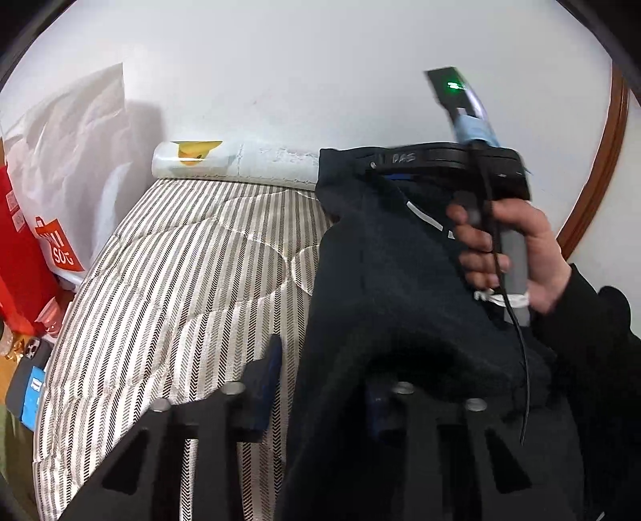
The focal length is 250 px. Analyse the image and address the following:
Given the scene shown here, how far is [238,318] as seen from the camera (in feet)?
0.496

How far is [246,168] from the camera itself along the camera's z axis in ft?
0.851

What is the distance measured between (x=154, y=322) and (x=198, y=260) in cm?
6.3

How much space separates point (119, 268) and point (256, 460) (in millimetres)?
172

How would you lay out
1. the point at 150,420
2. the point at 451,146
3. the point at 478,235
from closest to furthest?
1. the point at 150,420
2. the point at 451,146
3. the point at 478,235

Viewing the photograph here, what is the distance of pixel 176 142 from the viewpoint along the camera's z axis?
242 millimetres

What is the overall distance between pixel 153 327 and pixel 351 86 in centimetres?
34.0

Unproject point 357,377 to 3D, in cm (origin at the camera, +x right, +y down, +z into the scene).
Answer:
(1.7, 4.3, 9.7)

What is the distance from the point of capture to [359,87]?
25.0cm

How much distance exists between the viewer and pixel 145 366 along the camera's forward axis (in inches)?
4.35

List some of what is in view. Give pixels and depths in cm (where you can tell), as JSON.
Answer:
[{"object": "red bag", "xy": [19, 273]}, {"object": "striped mattress", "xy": [180, 280], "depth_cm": 16.0}, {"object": "black shirt", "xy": [400, 280]}, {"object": "white bag", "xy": [67, 152]}]

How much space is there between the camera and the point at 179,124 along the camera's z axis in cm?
25.0

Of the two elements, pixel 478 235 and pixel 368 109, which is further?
pixel 368 109

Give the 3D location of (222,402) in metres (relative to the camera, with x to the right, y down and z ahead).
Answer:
(-0.033, 0.044, 0.072)

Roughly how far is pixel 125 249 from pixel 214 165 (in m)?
0.143

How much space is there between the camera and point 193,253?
0.592ft

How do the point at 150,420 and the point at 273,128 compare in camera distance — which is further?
the point at 273,128

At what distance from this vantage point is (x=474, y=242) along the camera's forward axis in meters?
0.163
